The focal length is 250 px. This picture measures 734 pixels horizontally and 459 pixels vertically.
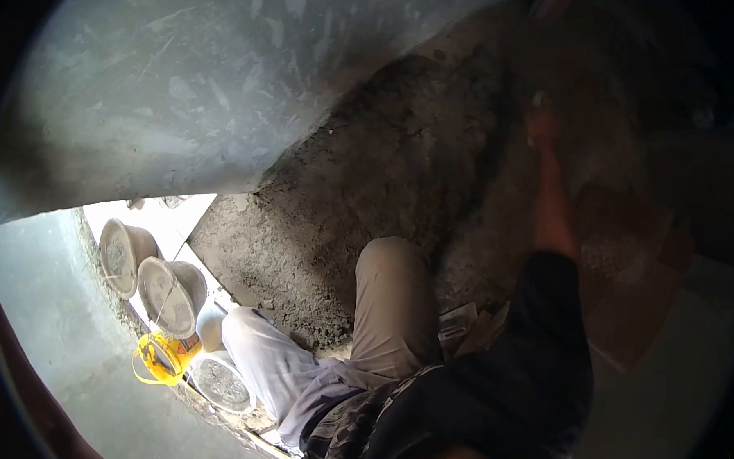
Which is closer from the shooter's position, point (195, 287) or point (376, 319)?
point (376, 319)

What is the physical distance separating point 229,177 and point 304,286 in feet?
1.24

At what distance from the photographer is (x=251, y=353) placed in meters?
0.47

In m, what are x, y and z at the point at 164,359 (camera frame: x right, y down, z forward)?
(-0.757, 0.472, 0.612)

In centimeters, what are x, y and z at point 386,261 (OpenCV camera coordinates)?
(3.3, 5.3, 41.8)

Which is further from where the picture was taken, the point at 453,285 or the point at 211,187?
the point at 453,285

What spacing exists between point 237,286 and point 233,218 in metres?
0.21

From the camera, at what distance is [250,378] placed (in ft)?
1.48

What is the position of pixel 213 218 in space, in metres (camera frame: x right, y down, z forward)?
(-0.465, -0.036, 0.663)

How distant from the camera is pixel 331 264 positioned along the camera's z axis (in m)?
0.68

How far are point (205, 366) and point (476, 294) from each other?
3.025 ft

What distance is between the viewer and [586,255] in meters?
0.50

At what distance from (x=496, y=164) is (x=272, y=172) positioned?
2.068 ft

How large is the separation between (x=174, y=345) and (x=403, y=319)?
2.414ft

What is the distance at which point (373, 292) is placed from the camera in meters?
0.43

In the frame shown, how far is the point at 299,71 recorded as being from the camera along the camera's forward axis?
32.5 centimetres

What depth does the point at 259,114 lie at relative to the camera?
1.138ft

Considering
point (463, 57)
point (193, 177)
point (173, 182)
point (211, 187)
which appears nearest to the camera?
point (173, 182)

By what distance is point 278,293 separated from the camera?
691 mm

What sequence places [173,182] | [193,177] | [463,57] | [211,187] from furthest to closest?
[463,57], [211,187], [193,177], [173,182]

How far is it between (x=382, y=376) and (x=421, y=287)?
0.19 meters

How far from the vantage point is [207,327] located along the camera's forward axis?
72.4cm

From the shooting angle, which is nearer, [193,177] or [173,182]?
[173,182]
